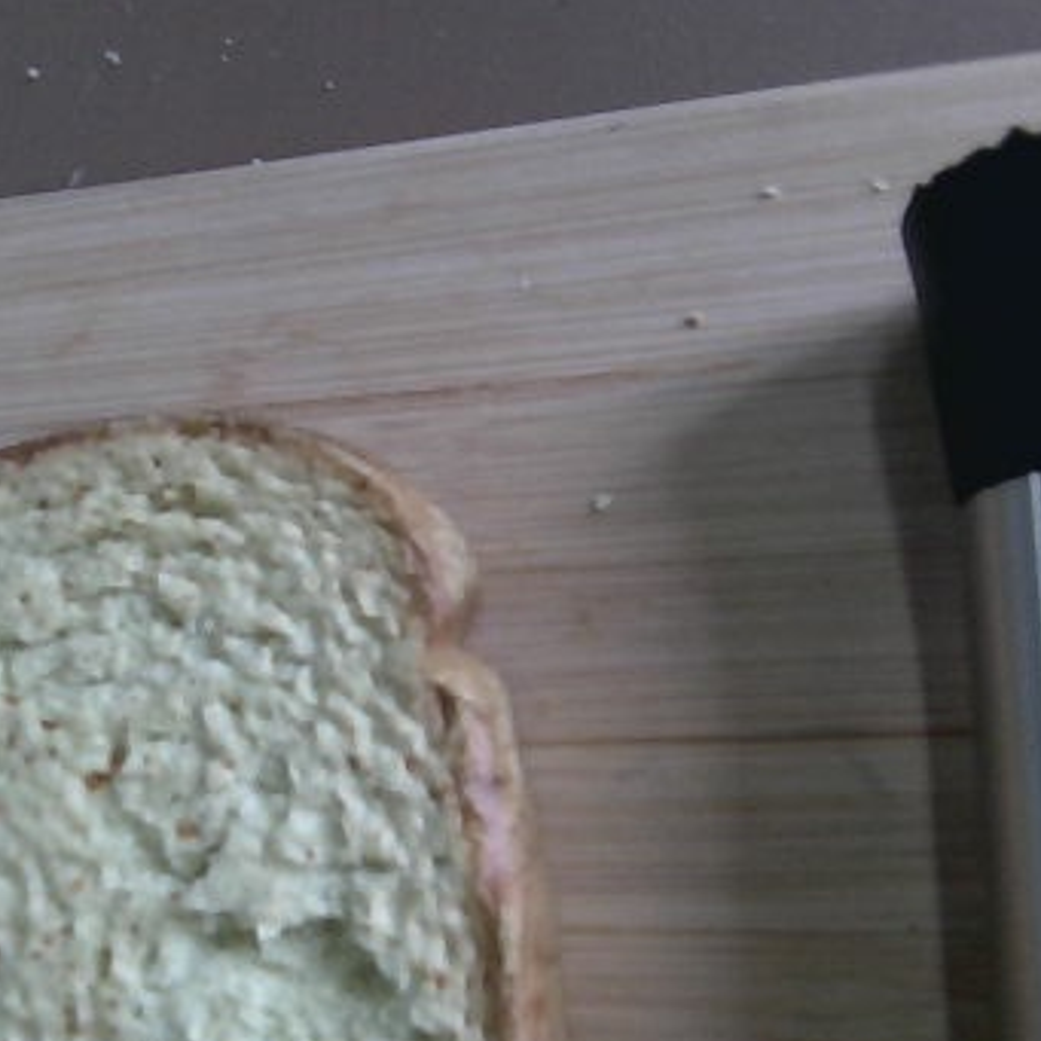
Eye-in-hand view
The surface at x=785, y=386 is 1.5 cm above the work surface.
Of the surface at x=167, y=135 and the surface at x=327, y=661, the surface at x=327, y=661 is higher.
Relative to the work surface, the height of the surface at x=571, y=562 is 1.5 cm.
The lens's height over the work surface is 18.7 cm.
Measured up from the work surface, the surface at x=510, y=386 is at 1.6 cm.
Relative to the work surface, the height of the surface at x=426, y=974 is 3.3 cm.
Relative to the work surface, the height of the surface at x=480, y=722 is 3.3 cm.
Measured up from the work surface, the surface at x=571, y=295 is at 1.6 cm.
